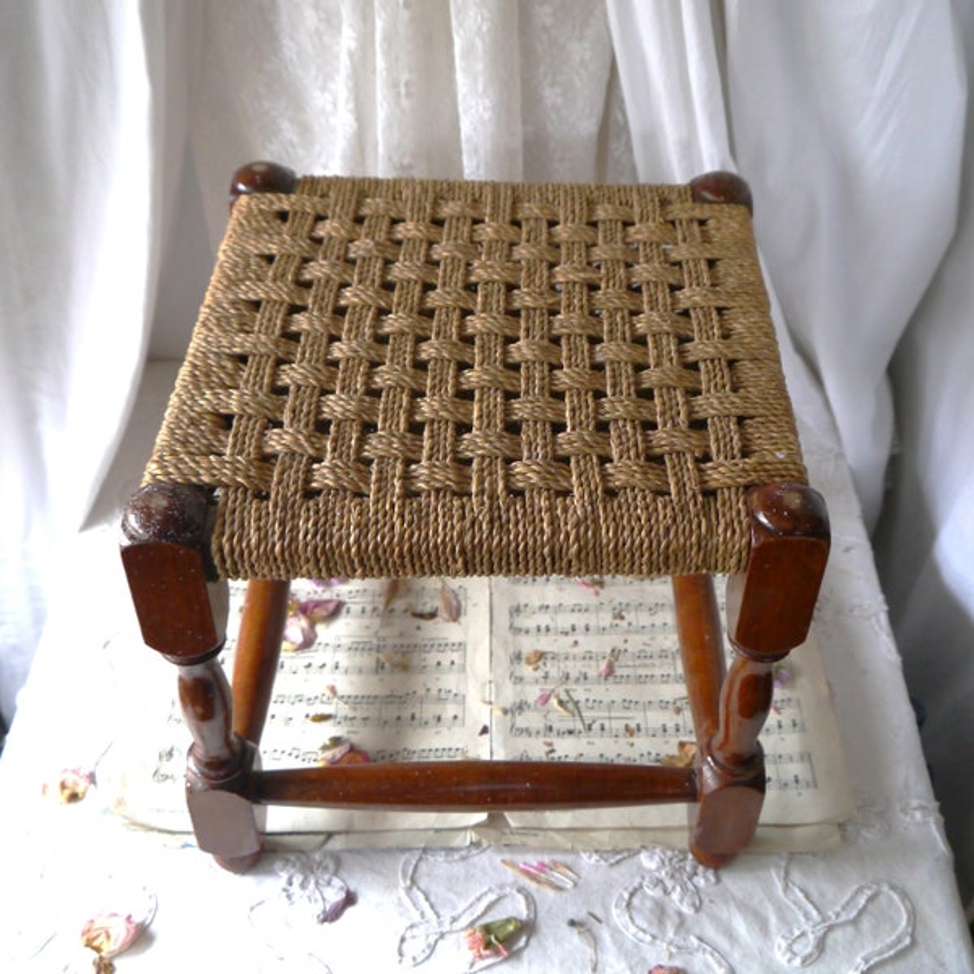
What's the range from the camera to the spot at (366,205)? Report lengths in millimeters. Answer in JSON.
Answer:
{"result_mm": 1019}
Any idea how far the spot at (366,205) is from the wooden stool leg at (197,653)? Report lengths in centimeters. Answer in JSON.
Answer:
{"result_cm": 32.6}
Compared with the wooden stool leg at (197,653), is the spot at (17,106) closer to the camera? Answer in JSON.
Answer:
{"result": false}
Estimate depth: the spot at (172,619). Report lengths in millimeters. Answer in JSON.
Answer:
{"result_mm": 854}
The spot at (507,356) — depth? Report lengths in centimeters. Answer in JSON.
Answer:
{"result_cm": 93.6}
